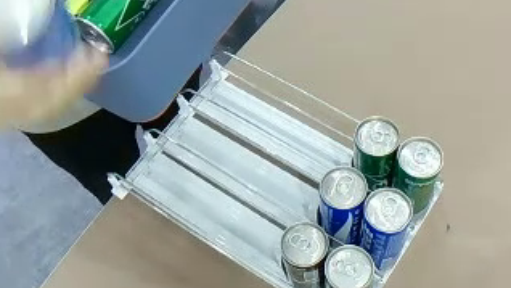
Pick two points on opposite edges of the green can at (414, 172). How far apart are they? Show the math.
Physical size ≈ 4.4 cm
Edge pixels: (397, 167), (435, 180)
Size in the image = sqrt((435 - 397)^2 + (180 - 167)^2) = 40 px
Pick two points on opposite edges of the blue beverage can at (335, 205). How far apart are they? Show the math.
Physical size ≈ 4.4 cm
Edge pixels: (320, 205), (362, 205)
Size in the image = 362 - 320 = 42 px
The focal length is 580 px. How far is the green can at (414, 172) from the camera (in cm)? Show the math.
Depth = focal length * physical size / size in the image = 580 * 4.4 / 40 = 63.8 cm
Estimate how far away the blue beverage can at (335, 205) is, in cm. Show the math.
Depth = focal length * physical size / size in the image = 580 * 4.4 / 42 = 60.8 cm
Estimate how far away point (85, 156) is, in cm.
100.9
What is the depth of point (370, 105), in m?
0.823
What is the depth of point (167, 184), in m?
0.773
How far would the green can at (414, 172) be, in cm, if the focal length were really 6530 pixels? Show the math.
Depth = focal length * physical size / size in the image = 6530 * 4.4 / 40 = 718.3 cm
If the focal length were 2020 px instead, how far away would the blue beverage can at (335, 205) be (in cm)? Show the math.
Depth = focal length * physical size / size in the image = 2020 * 4.4 / 42 = 211.6 cm
